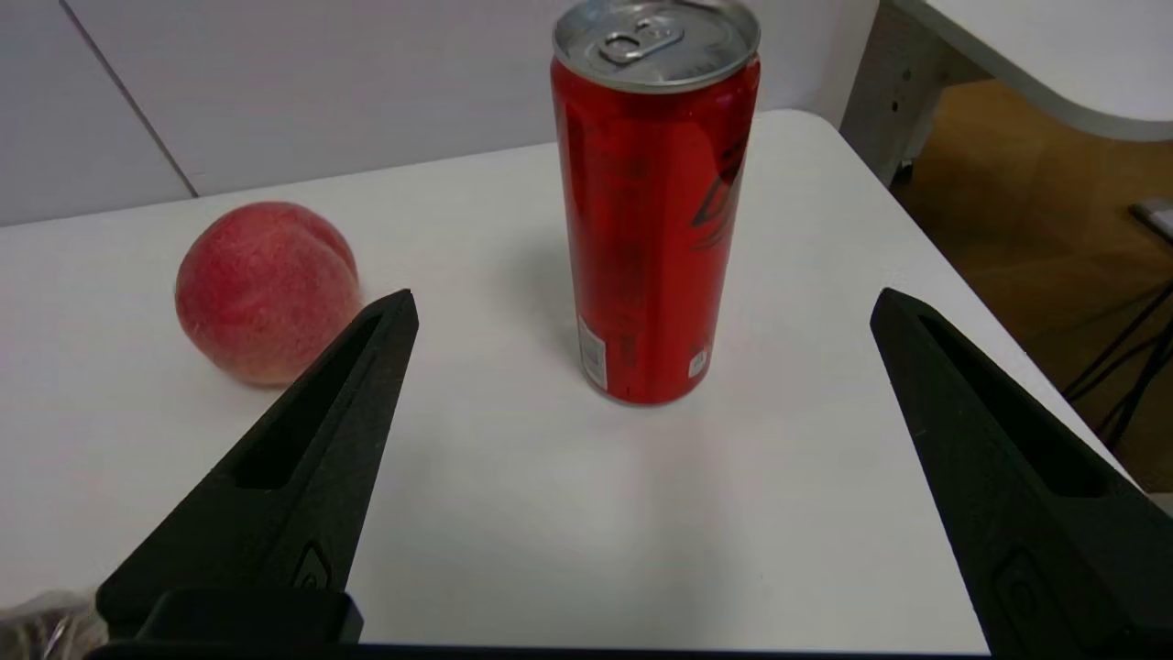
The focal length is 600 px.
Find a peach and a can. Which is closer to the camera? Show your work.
Peach: at (267, 282), depth ≈ 23.1 cm
Can: at (653, 67), depth ≈ 14.8 cm
Depths: 14.8 < 23.1
Answer: can
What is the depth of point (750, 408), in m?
0.264
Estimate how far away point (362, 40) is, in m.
0.326
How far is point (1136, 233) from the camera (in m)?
1.500
